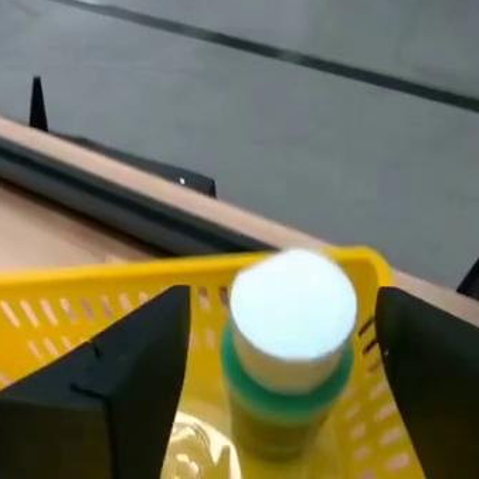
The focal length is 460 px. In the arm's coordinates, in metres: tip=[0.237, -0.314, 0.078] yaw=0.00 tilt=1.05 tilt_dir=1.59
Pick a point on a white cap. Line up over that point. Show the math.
White cap: at (286, 340)
Going straight down, the gripper lands at: (285, 305)
Offset right in the picture ≈ -0.001 m
Offset up in the picture ≈ -0.014 m
Picture right, in the arm's axes = (cos(yaw), sin(yaw)) = (cos(0.00), sin(0.00)) = (1.000, 0.000)
Picture up, in the arm's axes = (-sin(yaw), cos(yaw)) = (0.000, 1.000)
Move = offset right · picture right + offset up · picture up = -0.001 · (1.000, 0.000) + (-0.014) · (0.000, 1.000) = (-0.001, -0.014) m
Target = tip + move = (0.237, -0.314) + (-0.001, -0.014) = (0.236, -0.328) m
Distance to move = √((-0.001)² + (-0.014)²) = 0.014 m
Lined up to begin with (within 0.02 m)? 0.014 < 0.02, so yes
